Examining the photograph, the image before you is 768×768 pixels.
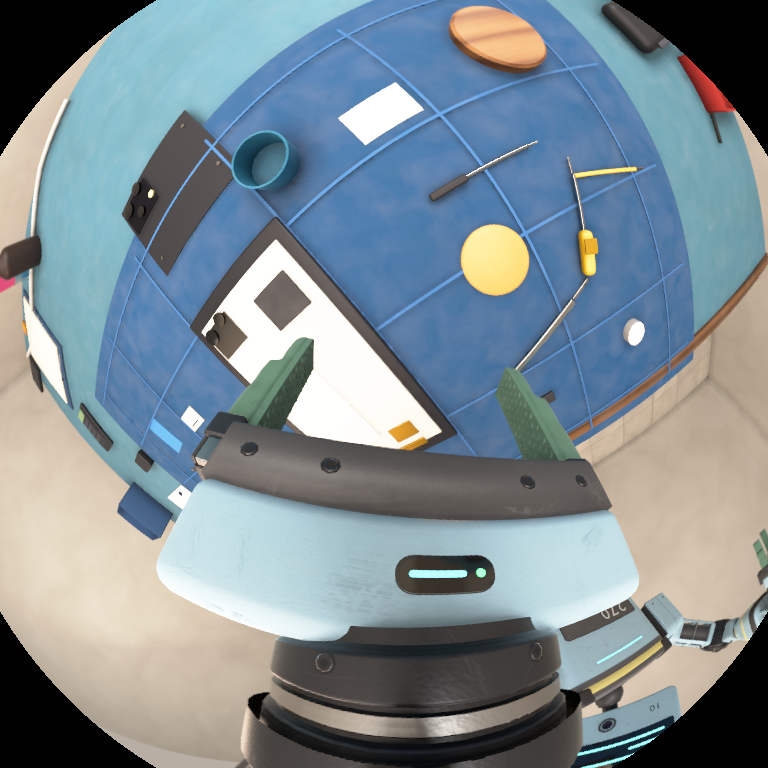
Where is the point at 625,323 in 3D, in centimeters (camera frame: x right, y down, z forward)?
(37.3, -9.3, 29.0)

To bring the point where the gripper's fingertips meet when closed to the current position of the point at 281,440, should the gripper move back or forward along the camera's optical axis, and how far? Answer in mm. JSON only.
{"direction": "back", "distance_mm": 89}

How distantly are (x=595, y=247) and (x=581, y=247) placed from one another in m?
0.02

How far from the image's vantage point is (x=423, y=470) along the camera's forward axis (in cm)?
6.1

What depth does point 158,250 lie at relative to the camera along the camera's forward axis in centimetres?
26.6

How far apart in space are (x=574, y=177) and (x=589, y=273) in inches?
4.86

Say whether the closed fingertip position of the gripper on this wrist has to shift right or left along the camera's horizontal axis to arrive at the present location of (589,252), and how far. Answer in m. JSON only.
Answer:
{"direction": "right", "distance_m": 0.234}

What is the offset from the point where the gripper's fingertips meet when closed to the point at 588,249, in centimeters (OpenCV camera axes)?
(23.1, -15.2, 7.8)

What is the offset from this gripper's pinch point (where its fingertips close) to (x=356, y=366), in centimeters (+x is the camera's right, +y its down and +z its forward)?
(-5.1, -1.3, 19.8)

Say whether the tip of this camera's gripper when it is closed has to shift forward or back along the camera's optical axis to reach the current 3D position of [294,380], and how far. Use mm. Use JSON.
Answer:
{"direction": "back", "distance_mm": 33}

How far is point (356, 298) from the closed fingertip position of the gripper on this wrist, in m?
0.19

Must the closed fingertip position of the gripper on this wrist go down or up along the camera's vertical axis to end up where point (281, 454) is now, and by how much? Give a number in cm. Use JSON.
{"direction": "down", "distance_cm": 2.6}

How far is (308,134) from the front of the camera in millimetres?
201

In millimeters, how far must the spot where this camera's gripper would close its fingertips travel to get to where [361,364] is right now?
201

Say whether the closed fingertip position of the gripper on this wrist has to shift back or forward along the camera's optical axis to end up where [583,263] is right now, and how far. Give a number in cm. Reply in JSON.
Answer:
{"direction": "forward", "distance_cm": 9.7}

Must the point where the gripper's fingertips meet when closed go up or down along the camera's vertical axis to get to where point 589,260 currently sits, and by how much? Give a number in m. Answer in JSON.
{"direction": "up", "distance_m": 0.143}

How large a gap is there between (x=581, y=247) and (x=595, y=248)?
0.062ft

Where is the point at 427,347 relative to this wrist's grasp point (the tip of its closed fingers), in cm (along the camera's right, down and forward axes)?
(4.1, -3.7, 18.9)

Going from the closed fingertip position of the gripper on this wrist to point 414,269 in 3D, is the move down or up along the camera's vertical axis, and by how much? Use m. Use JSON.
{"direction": "up", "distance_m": 0.122}

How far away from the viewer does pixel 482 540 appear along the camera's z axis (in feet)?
0.15
